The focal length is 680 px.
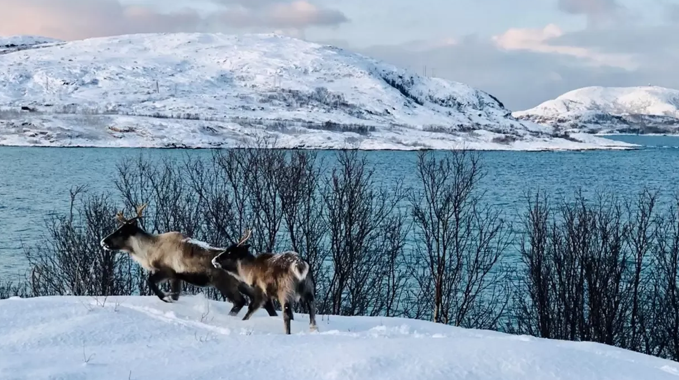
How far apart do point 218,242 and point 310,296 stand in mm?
25351

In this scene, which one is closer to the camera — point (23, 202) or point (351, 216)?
point (351, 216)

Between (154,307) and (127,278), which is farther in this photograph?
(127,278)

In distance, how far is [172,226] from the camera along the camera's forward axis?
124 ft

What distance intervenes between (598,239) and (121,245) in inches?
1121

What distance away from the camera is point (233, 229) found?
34606 millimetres

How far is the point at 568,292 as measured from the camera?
105 ft

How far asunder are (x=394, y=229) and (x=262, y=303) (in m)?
26.7

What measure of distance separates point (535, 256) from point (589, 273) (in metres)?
2.91

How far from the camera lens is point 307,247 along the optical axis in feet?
115

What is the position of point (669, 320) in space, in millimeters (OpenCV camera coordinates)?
(14830, 5871, 30596)

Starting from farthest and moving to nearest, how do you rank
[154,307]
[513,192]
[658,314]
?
[513,192]
[658,314]
[154,307]

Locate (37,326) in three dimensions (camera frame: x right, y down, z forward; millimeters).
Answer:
(-3771, 1708, 8361)

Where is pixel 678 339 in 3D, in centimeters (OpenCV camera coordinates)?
(1404, 620, 2820)

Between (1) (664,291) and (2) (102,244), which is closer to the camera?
(2) (102,244)

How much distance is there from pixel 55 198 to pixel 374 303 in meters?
39.4

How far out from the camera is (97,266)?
30.8 m

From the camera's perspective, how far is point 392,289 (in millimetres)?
35499

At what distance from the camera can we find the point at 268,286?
1042 centimetres

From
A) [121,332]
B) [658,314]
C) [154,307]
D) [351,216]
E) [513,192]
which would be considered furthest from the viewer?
[513,192]

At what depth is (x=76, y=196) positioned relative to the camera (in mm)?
64060

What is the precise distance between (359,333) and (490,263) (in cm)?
2969

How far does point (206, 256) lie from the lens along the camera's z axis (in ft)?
37.3
